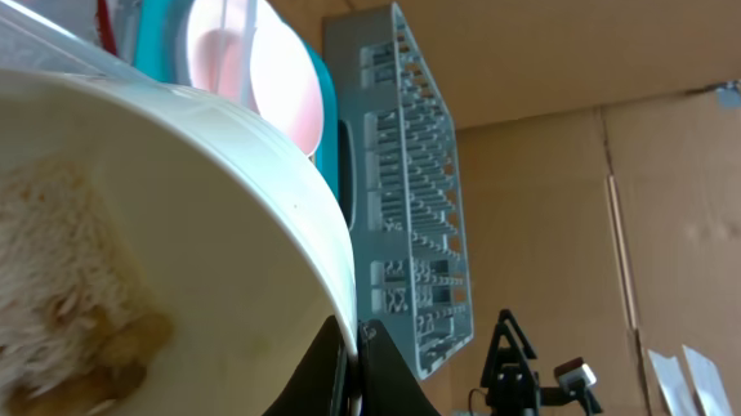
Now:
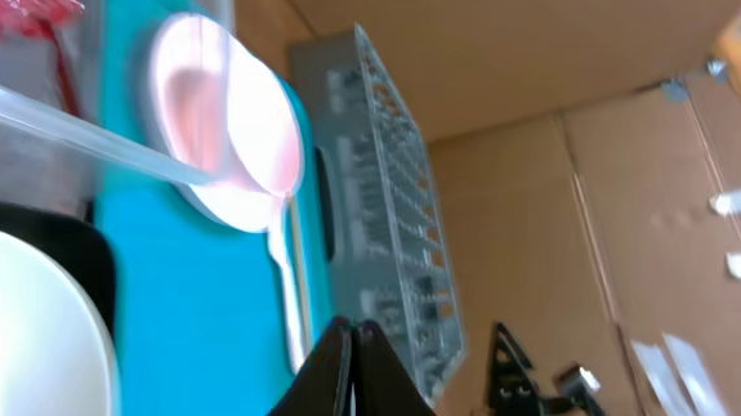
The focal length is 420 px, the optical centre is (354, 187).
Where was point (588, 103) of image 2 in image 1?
[632, 102]
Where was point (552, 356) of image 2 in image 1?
[560, 353]
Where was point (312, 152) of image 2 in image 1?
[336, 122]
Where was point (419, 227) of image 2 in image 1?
[440, 211]
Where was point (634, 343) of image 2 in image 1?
[652, 353]
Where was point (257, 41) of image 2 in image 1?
[291, 10]
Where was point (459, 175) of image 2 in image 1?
[488, 165]
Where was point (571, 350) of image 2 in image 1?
[584, 352]
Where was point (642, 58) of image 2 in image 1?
[696, 58]
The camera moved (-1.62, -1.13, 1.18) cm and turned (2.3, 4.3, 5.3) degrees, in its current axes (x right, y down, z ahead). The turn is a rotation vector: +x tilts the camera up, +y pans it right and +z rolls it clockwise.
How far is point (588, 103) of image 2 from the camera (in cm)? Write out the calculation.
In image 1: (632, 102)
Lens distortion: small
With the camera's turn undone = (632, 102) rotated by (-2.3, -4.3, -5.3) degrees = (579, 100)
Parallax in x = 579 − 588 = -9 px, too small to triangulate
Estimated depth ≈ 112.0 cm
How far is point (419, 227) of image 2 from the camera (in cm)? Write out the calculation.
In image 1: (440, 211)
Lens distortion: small
With the camera's turn undone = (440, 211) rotated by (-2.3, -4.3, -5.3) degrees = (410, 221)
Parallax in x = 410 − 419 = -9 px, too small to triangulate
Estimated depth ≈ 81.1 cm
